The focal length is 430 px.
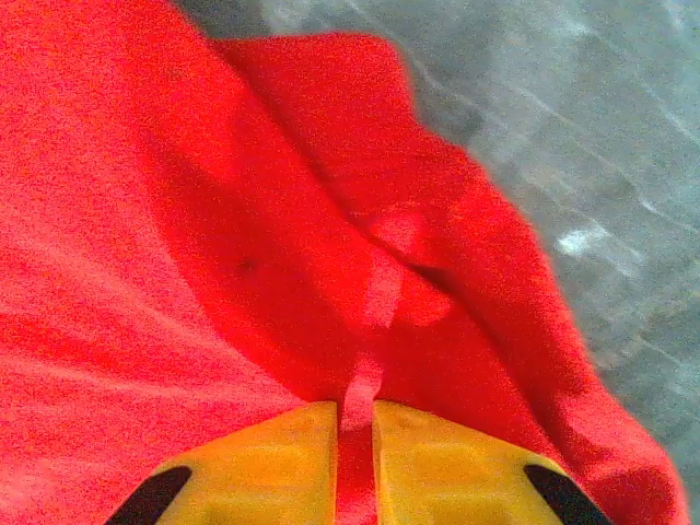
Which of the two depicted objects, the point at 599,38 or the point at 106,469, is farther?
the point at 106,469

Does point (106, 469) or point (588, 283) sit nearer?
point (588, 283)

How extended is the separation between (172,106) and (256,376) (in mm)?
53

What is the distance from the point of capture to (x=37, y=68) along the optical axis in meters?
0.069

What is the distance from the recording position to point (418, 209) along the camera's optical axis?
7.4 cm

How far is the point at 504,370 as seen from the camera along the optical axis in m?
0.082

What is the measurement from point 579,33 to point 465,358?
0.188 feet

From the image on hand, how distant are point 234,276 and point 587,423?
0.076 metres

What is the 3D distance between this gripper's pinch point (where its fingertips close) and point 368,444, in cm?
0.6

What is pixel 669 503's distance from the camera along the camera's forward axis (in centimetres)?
9.4

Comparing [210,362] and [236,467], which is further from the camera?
[210,362]

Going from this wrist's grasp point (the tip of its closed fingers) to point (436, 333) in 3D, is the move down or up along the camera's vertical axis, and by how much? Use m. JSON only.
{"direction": "up", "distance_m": 0.021}

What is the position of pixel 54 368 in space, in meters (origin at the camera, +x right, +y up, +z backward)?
(-0.065, -0.024, -0.092)

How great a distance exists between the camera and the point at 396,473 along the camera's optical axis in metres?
0.063

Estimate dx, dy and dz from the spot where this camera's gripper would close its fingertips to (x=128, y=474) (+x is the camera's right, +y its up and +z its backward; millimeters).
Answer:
(-55, -17, -9)

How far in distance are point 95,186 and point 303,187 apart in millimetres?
38

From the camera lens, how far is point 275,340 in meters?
0.081

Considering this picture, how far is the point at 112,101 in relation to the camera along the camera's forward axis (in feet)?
0.230

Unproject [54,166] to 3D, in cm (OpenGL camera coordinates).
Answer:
(-5.3, 1.6, -7.5)

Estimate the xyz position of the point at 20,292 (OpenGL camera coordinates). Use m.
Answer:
(-0.066, -0.007, -0.084)

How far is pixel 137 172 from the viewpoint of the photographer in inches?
2.91

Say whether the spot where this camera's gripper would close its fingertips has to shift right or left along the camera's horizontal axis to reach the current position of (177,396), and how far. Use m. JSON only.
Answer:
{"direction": "left", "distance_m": 0.039}

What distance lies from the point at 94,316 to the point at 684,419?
0.408 feet

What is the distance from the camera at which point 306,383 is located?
8.5 centimetres

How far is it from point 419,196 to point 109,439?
8.9 cm
